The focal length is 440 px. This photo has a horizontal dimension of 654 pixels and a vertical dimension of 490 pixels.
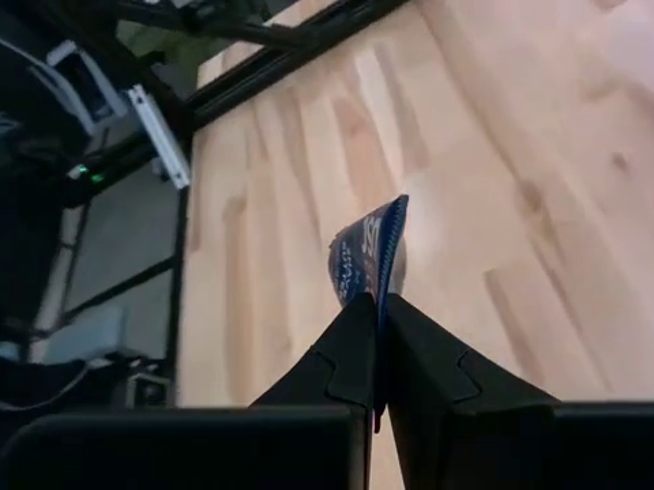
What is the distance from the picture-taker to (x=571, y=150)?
35.4 centimetres

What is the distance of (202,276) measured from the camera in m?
0.51

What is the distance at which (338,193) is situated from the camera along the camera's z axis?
0.47 meters

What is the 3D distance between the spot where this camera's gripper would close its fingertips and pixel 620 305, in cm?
25.1

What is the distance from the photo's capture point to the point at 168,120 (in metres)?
0.66

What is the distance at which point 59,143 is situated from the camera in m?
0.71

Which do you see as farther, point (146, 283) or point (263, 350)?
point (146, 283)

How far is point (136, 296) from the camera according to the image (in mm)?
1987

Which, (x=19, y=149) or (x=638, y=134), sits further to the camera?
(x=19, y=149)

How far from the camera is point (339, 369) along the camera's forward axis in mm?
69

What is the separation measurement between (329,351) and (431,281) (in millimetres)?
302

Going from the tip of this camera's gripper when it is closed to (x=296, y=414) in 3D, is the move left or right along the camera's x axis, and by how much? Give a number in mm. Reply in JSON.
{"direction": "left", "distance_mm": 17}

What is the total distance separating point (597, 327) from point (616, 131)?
164mm

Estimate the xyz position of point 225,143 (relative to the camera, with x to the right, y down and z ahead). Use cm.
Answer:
(-14.3, -14.3, 63.2)

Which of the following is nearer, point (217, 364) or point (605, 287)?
point (605, 287)

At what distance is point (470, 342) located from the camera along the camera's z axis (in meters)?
0.32

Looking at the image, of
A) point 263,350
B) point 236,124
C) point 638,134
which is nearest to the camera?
point 638,134

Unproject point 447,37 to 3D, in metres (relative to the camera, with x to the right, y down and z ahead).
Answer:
(0.138, -0.237, 0.499)

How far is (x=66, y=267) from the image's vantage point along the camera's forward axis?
2447 millimetres

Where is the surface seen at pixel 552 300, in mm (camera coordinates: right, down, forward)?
(159, 39, 307)

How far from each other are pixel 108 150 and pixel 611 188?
2.410ft

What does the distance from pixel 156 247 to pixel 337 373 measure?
2.17 metres

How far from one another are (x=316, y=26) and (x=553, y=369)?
1.732 feet

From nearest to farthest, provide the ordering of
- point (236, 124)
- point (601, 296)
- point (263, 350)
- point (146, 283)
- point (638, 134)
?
point (601, 296) → point (638, 134) → point (263, 350) → point (236, 124) → point (146, 283)

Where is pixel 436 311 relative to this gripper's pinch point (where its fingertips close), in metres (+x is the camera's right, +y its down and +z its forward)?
(0.073, 0.035, 0.240)

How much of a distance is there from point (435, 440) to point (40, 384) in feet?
3.00

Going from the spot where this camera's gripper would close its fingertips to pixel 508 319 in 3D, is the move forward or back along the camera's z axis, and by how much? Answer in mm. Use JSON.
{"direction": "forward", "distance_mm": 208}
